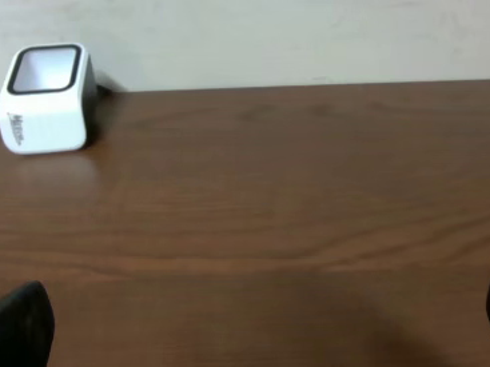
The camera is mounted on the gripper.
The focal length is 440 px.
the small white box near [46, 99] left-right offset: 22.3 centimetres left.
fingertip plane to the small white box near [46, 99]: 35.8 centimetres.
